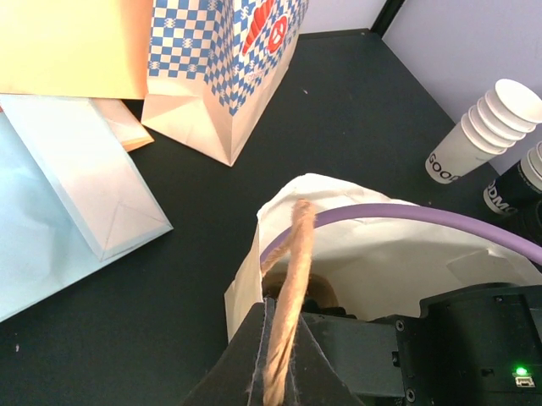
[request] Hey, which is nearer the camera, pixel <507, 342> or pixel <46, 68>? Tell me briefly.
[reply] That's pixel <507, 342>.
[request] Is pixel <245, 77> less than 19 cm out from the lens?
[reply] No
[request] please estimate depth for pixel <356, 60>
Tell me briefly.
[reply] 74.0 cm, roughly.
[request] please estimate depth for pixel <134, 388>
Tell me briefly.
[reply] About 33.7 cm.
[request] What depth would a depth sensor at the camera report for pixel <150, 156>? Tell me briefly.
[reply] The depth is 47.5 cm.
